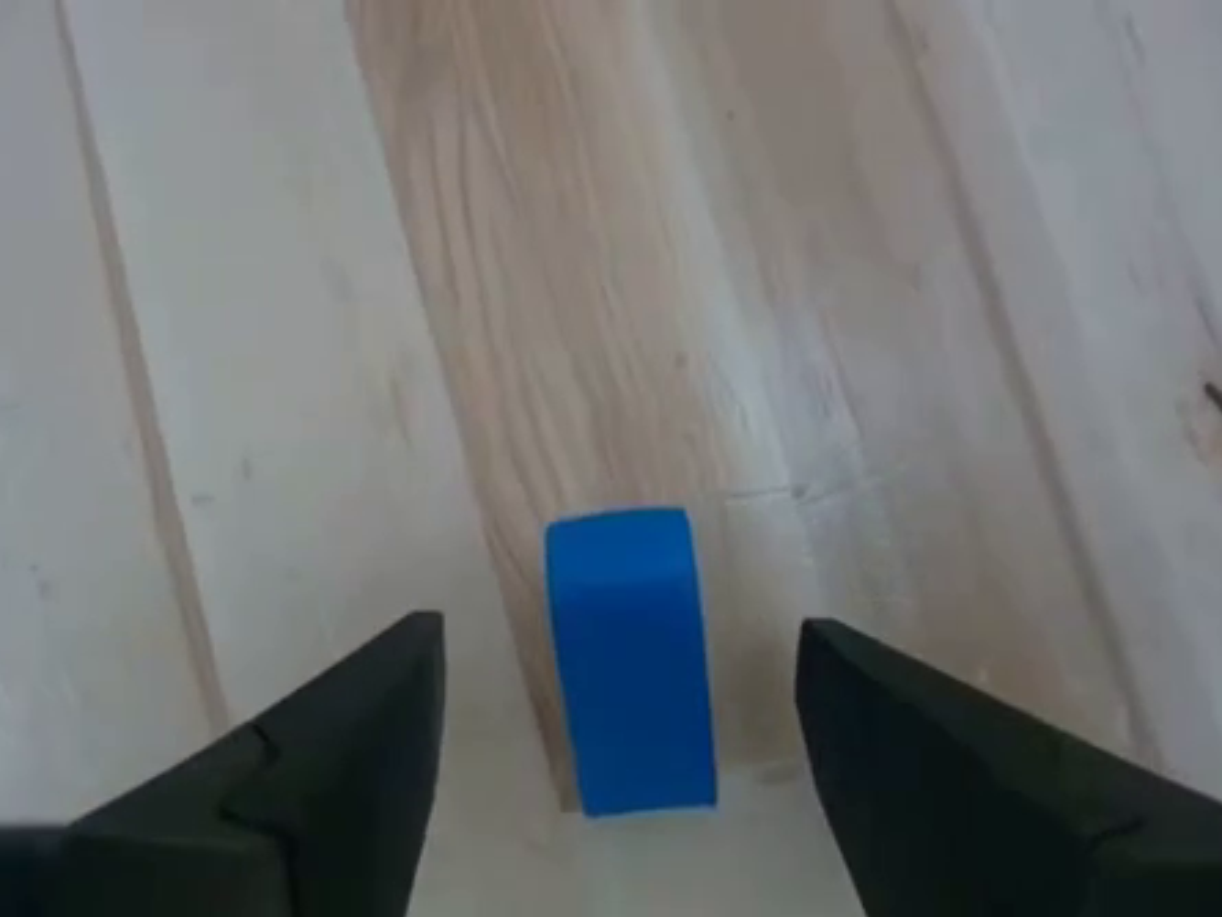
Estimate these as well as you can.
1. What does the small blue block measure across?
0.7 in
2. What would a ruler say the small blue block is, lengthwise?
1.5 in
3. What's the camera depth reading for the small blue block?
4.1 in
